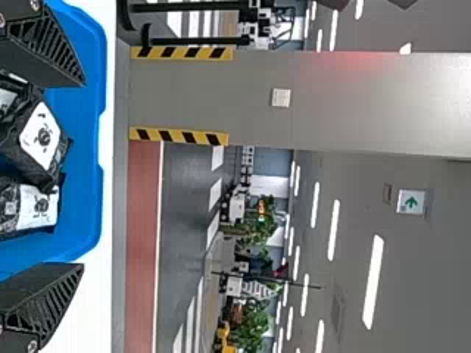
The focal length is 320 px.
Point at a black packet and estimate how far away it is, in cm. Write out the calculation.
Location: (31, 141)
Opposite edges: (16, 166), (55, 119)
Apparent size = sqrt((55 - 16)^2 + (166 - 119)^2) = 61 px
Physical size: about 7.0 cm
Distance from the camera = focal length * physical size / apparent size = 320 * 7.0 / 61 = 36.7 cm
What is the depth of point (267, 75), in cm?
230.4
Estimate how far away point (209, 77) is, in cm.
238.3
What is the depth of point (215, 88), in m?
2.383
